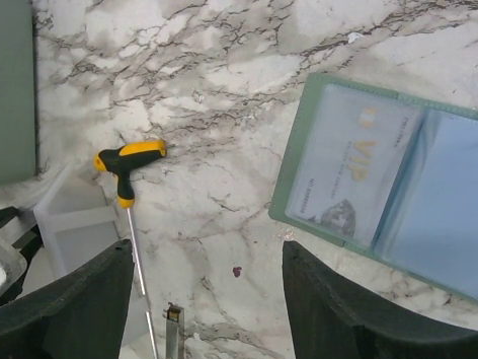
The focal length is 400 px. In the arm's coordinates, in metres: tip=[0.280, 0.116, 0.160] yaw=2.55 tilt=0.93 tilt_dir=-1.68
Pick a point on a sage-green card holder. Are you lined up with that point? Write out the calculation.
Sage-green card holder: pixel (416, 190)
Going straight down, the gripper lands at: (323, 210)
Gap right in the image ≈ 0.055 m
Gap up in the image ≈ 0.014 m
Image right, in the arm's axes = (cos(yaw), sin(yaw)) = (cos(2.55), sin(2.55)) = (-0.830, 0.558)
Image up, in the arm's axes = (-sin(yaw), cos(yaw)) = (-0.558, -0.830)
Move = gap right × image right + gap up × image up = 0.055 × (-0.830, 0.558) + 0.014 × (-0.558, -0.830) = (-0.053, 0.019) m
Target = tip + move = (0.280, 0.116) + (-0.053, 0.019) = (0.227, 0.135) m
Length of the move = √((-0.053)² + 0.019²) = 0.056 m
Lined up (within 0.02 m)? 0.056 ≥ 0.02, so no
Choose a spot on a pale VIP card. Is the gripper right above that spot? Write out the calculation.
Pale VIP card: pixel (352, 168)
Going straight down, the gripper lands at: (323, 210)
Gap right in the image ≈ 0.020 m
Gap up in the image ≈ 0.028 m
Image right, in the arm's axes = (cos(yaw), sin(yaw)) = (cos(2.55), sin(2.55)) = (-0.830, 0.558)
Image up, in the arm's axes = (-sin(yaw), cos(yaw)) = (-0.558, -0.830)
Move = gap right × image right + gap up × image up = 0.020 × (-0.830, 0.558) + 0.028 × (-0.558, -0.830) = (-0.032, -0.012) m
Target = tip + move = (0.280, 0.116) + (-0.032, -0.012) = (0.248, 0.104) m
Length of the move = √((-0.032)² + (-0.012)²) = 0.034 m
Lined up (within 0.02 m)? 0.034 ≥ 0.02, so no
